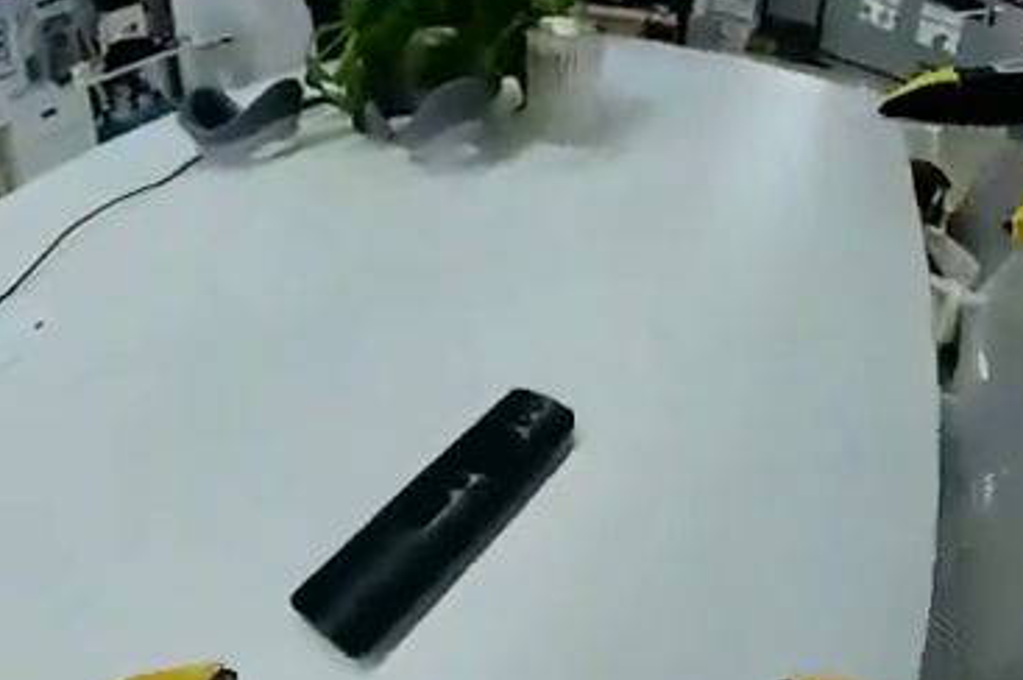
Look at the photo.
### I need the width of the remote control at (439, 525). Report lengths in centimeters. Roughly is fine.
4

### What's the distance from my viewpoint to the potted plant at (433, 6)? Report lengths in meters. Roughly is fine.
0.53

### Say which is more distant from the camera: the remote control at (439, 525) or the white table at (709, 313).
white table

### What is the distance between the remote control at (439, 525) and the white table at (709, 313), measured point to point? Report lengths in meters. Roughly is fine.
0.23

